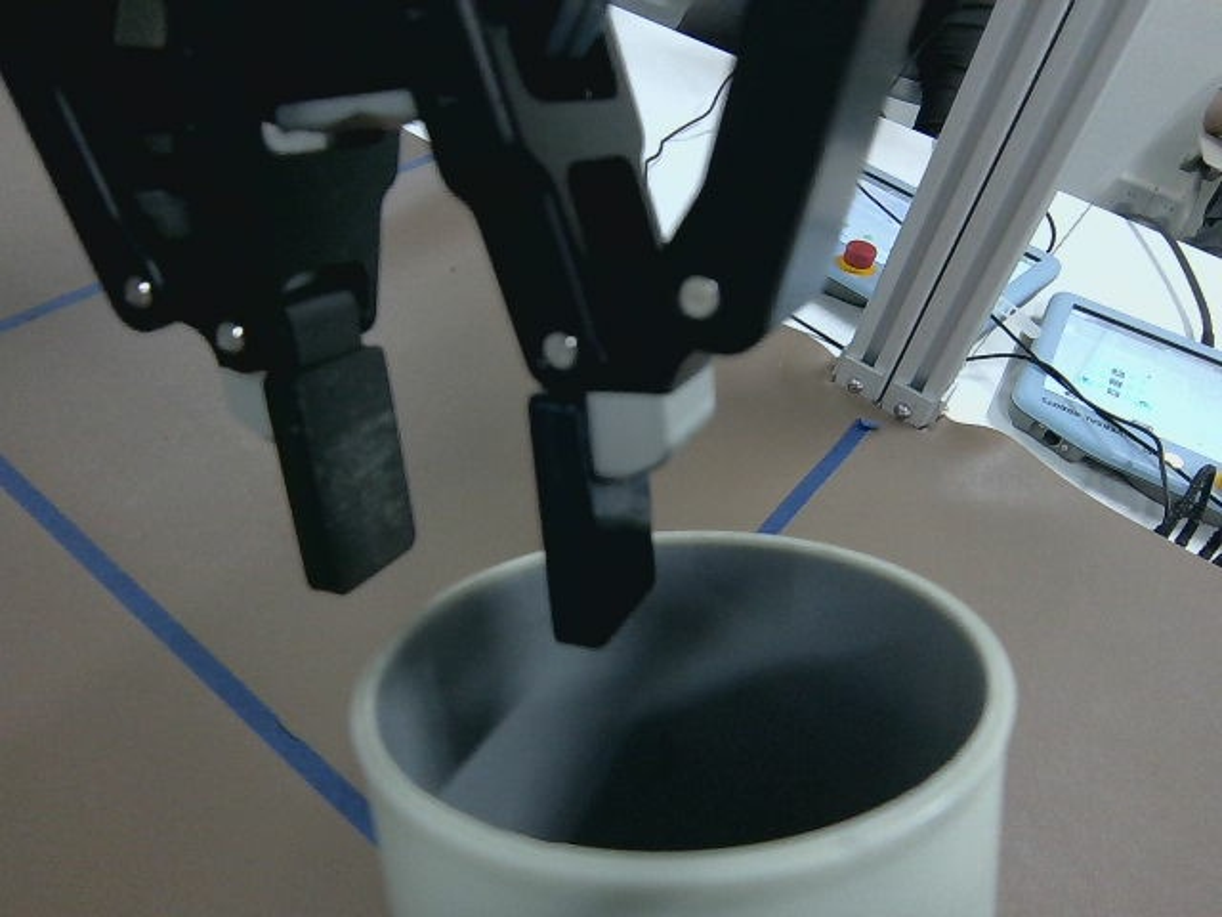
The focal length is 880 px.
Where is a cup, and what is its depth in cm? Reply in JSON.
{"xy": [783, 744], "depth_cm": 15.1}
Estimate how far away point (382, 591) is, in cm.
40.4
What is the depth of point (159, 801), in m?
0.32
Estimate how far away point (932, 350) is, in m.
0.51
